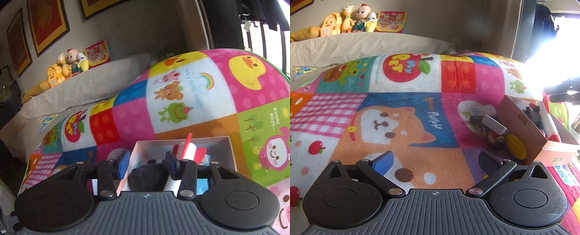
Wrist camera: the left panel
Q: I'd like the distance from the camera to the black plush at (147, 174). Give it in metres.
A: It's about 0.219 metres away.
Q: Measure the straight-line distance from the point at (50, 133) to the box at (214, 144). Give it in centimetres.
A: About 68.5 centimetres apart.
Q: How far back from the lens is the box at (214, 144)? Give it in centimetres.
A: Depth: 24.5 centimetres.
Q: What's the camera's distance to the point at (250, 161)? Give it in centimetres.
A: 23.0 centimetres from the camera.
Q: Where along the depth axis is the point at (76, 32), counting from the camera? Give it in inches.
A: Around 39.3 inches.
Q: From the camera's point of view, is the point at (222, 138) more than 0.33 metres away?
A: no
